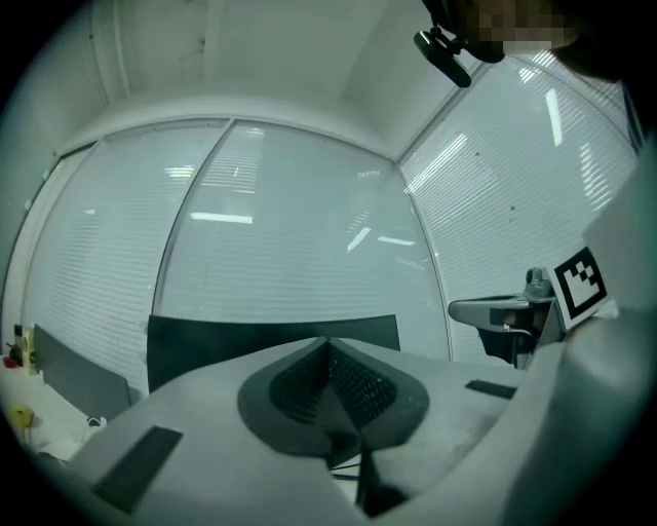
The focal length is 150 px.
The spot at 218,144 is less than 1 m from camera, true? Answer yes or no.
yes
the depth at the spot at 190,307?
about 0.356 m
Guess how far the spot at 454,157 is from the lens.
about 0.607 m
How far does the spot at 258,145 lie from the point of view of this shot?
about 0.633 m
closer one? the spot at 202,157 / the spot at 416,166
the spot at 202,157
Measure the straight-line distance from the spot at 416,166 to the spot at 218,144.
about 1.164 m
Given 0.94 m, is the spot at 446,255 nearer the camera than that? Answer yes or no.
yes
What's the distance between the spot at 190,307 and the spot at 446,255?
about 1.089 m
